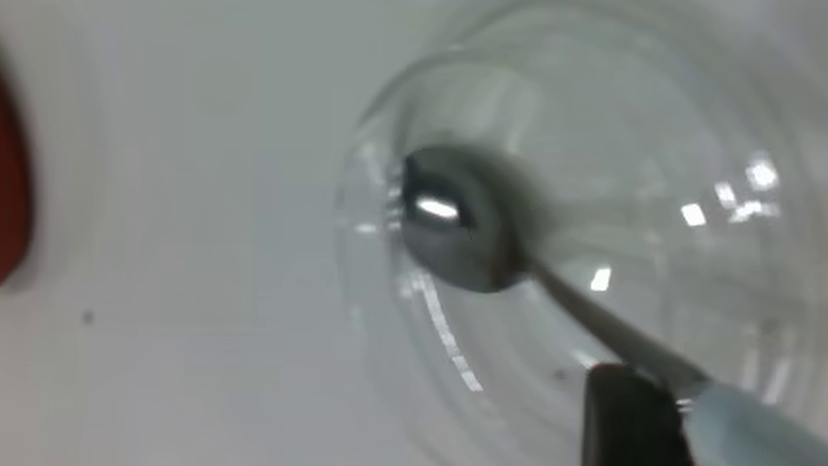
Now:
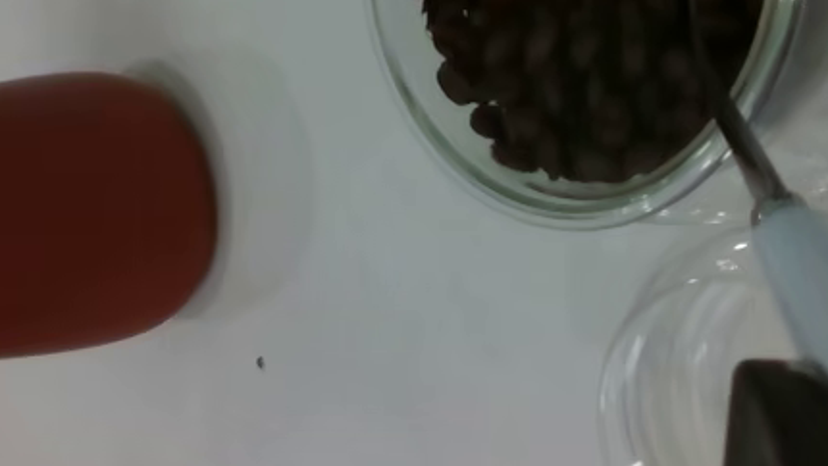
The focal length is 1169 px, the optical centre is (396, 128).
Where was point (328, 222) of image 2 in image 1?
[121, 142]
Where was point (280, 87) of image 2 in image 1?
[64, 7]
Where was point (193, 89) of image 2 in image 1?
out of view
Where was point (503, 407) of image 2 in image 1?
[291, 302]
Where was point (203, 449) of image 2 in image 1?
[56, 433]
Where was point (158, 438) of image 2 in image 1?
[21, 431]
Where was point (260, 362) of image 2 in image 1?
[83, 319]
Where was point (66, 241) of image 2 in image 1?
out of view
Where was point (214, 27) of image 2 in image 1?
out of view
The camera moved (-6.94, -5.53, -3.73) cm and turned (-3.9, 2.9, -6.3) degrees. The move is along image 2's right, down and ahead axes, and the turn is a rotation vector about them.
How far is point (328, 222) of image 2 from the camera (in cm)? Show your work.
Match in image 1: (121, 142)
Lens distortion: small
Corrected for the turn = (121, 142) rotated by (3.9, -2.9, 6.3) degrees = (62, 28)
Parallax in x = 62 - 328 = -266 px
Pixels from centre = 62 - 396 = -334 px
Depth = (focal length * move right - pixels from centre * move ahead) / parallax = (1169 * (-6.94) - (-334) * (-3.73)) / (-266) = (-8112.86 - 1245.82) / (-266) = -9358.68 / (-266) = 35.2 cm
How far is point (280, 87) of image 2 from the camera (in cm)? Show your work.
Match in image 1: (64, 7)
Lens distortion: small
Corrected for the turn = (64, 7) rotated by (3.9, -2.9, 6.3) degrees = (16, -117)
Parallax in x = 16 - 280 = -264 px
Pixels from centre = 16 - 396 = -380 px
Depth = (focal length * move right - pixels from centre * move ahead) / parallax = (1169 * (-6.94) - (-380) * (-3.73)) / (-264) = (-8112.86 - 1417.4) / (-264) = -9530.26 / (-264) = 36.1 cm
